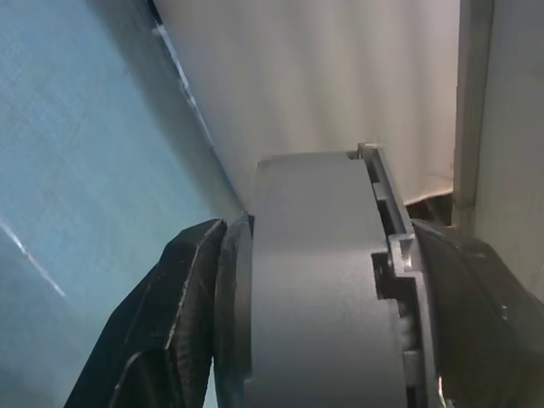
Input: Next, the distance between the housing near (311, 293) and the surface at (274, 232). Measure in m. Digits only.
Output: 0.016
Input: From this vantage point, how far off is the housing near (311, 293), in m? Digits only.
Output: 0.071
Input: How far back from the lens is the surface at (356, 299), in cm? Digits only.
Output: 7.0
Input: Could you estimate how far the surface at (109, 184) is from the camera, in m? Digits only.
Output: 0.272
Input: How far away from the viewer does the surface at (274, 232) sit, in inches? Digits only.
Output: 3.2
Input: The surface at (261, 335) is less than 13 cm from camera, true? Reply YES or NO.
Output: YES
